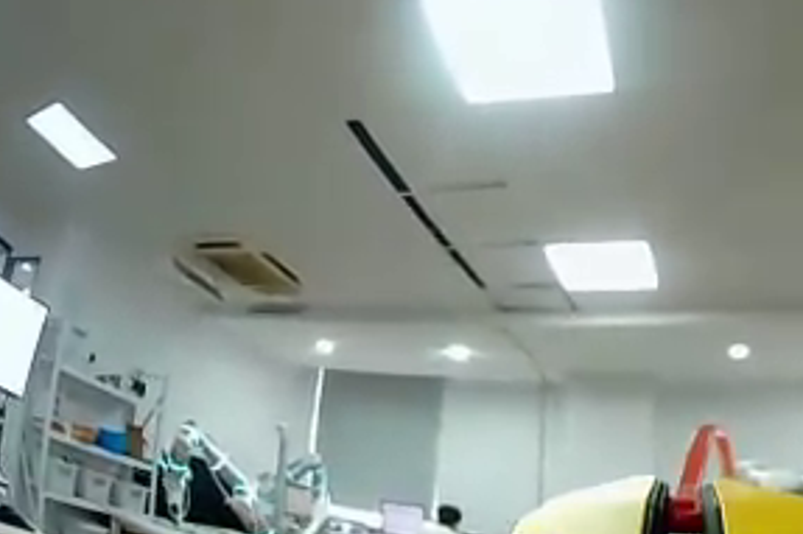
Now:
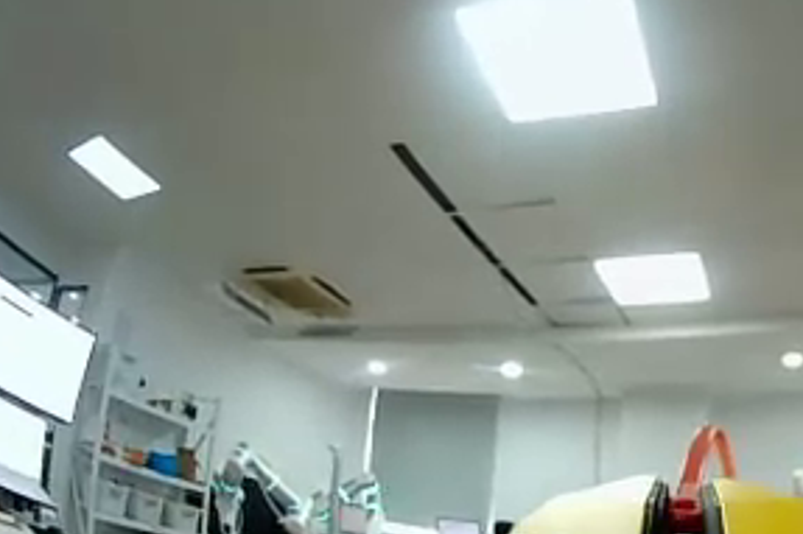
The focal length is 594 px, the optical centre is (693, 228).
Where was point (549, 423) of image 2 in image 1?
[494, 407]
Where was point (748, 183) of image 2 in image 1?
[702, 174]
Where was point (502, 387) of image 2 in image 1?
[447, 369]
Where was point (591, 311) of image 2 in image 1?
[539, 296]
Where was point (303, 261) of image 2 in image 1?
[254, 236]
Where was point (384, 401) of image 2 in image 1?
[330, 381]
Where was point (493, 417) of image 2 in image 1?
[438, 400]
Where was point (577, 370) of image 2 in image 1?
[523, 355]
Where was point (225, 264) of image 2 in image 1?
[177, 237]
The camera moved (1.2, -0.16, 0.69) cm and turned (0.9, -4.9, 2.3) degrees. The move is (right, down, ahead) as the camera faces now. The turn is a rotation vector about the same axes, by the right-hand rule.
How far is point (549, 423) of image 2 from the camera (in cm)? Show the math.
Match in image 1: (494, 407)
Lens distortion: too large to triangulate
Depth ≈ 549.4 cm
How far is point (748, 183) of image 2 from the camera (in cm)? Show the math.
Match in image 1: (702, 174)
Lens distortion: small
With the camera's turn undone = (702, 174) rotated by (-0.9, 4.9, -2.3) degrees = (751, 182)
Disparity in x = 751 − 748 = 3 px, too small to triangulate
Depth ≈ 267.9 cm
